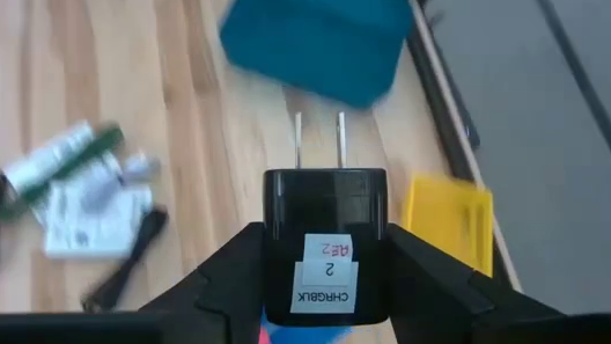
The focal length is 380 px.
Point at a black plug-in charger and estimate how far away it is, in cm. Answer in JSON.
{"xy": [325, 269], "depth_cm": 9.1}
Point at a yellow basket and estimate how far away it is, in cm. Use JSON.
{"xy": [449, 214], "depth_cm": 53.2}
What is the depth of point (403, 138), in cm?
57.0
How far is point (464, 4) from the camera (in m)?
1.792
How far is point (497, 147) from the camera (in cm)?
154.7
